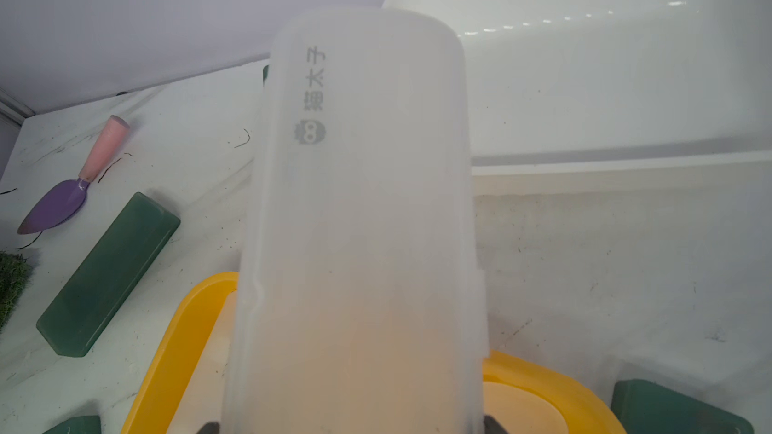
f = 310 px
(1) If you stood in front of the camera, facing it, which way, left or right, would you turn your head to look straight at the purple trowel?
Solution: Right.
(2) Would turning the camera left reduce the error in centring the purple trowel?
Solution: Yes.
